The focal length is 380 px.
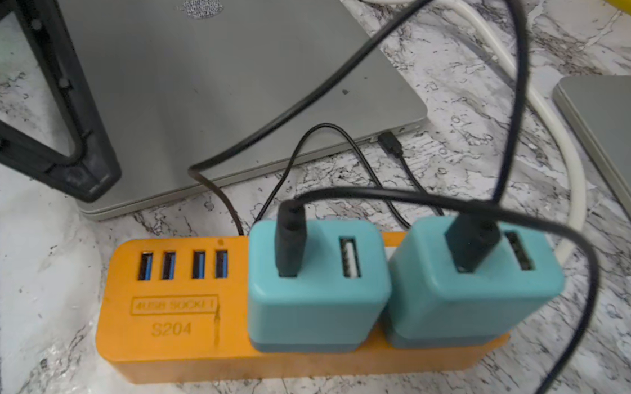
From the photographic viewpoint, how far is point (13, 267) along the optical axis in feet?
0.56

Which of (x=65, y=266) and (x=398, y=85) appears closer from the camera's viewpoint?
(x=65, y=266)

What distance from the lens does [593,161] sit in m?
0.26

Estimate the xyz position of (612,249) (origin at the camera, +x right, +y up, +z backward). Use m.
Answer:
(0.159, -0.028, -0.226)

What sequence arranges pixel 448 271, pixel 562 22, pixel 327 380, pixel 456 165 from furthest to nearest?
pixel 562 22
pixel 456 165
pixel 327 380
pixel 448 271

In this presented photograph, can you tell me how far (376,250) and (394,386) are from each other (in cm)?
8.2

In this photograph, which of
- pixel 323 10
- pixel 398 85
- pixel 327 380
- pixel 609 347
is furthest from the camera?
pixel 323 10

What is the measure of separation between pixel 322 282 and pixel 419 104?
182mm

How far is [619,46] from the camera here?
1.133 ft

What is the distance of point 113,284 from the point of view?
0.14 metres

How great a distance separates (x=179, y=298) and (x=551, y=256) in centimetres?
12.6

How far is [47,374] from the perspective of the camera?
146 millimetres

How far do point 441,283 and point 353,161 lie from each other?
0.14 metres

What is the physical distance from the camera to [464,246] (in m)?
0.11

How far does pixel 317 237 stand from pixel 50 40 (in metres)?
0.09

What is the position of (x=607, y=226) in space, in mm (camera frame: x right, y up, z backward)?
(161, -17, -234)

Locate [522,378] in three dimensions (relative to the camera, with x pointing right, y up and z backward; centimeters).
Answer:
(9.1, -7.7, -17.8)

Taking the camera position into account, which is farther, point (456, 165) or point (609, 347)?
point (456, 165)

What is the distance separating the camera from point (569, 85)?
28.4cm

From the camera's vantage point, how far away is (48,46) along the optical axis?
0.340 ft

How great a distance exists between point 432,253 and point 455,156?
0.493 feet

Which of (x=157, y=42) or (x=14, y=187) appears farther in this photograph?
(x=157, y=42)

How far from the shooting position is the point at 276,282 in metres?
0.10
